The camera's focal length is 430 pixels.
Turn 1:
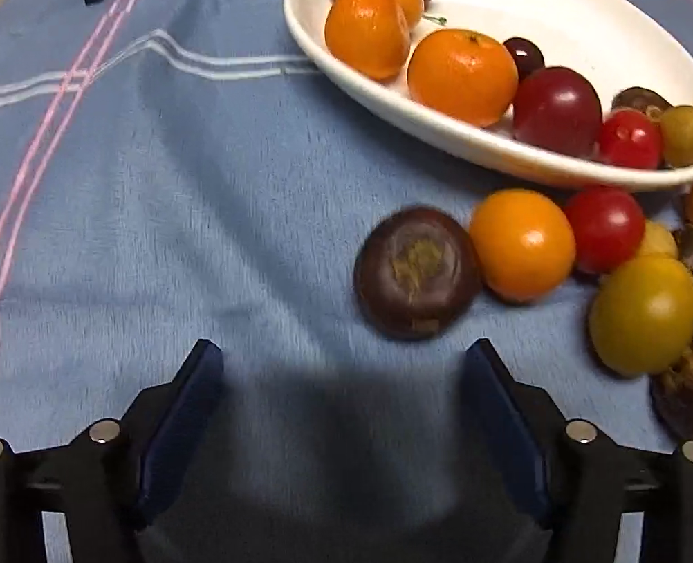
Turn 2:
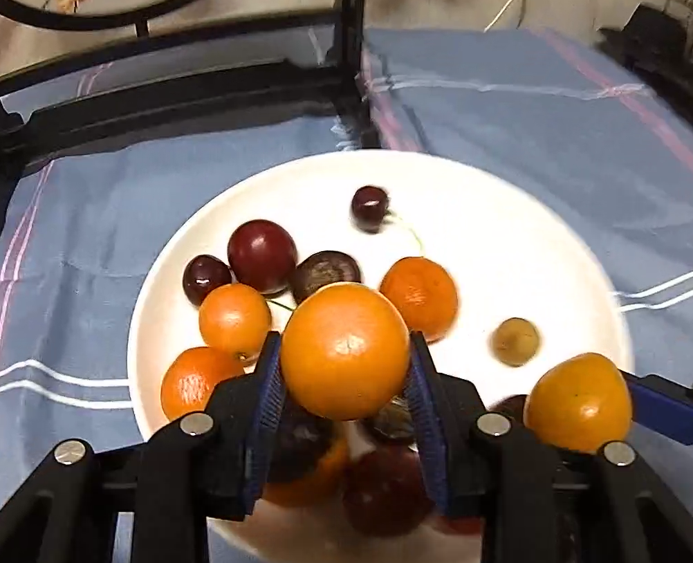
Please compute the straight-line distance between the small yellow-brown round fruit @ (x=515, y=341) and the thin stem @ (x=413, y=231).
10.3 cm
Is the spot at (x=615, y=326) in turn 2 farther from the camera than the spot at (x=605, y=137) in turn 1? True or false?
true
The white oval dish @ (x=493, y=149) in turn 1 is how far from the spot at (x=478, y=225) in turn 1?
2.5 cm
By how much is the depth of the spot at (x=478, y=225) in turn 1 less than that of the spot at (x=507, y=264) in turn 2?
13.0 cm
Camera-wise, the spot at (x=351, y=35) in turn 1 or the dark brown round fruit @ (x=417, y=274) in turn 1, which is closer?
the dark brown round fruit @ (x=417, y=274) in turn 1
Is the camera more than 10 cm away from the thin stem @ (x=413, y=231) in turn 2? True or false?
true
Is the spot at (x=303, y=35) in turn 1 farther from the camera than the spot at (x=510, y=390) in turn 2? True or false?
false
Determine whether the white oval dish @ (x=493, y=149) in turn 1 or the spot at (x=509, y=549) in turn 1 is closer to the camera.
the spot at (x=509, y=549) in turn 1
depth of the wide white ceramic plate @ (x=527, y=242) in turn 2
25.0 cm
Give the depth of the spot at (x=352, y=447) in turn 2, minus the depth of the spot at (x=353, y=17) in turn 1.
3.8 cm
